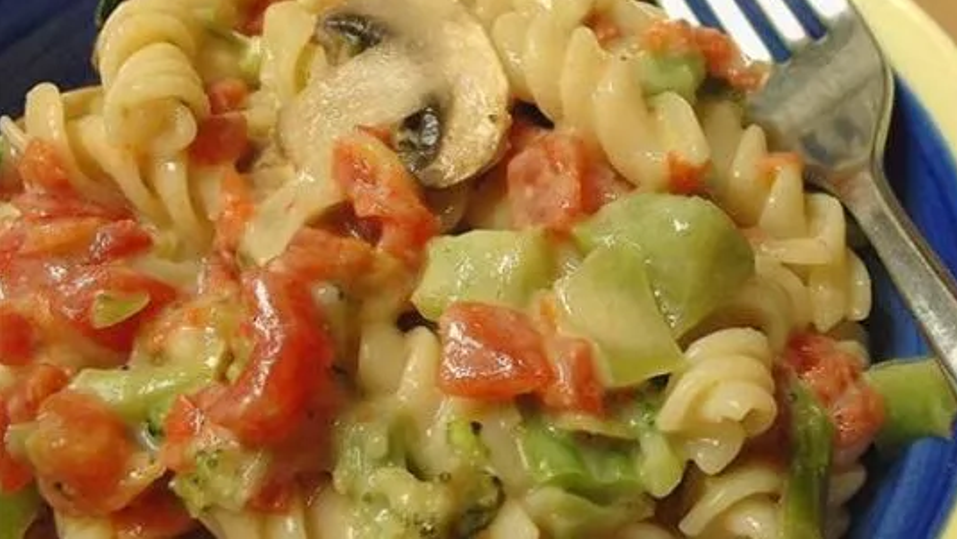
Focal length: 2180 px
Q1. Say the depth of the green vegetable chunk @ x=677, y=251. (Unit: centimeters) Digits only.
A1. 30.7

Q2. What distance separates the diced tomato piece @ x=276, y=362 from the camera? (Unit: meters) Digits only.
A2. 0.299

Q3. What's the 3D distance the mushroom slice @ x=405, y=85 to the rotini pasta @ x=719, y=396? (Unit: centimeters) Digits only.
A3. 7.7

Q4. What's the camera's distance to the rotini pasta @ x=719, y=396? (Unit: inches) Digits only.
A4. 11.7

